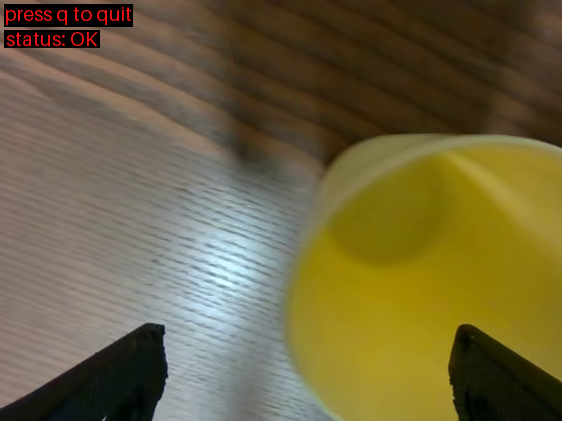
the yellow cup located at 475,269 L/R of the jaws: right
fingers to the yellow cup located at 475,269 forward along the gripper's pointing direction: 0.034 m
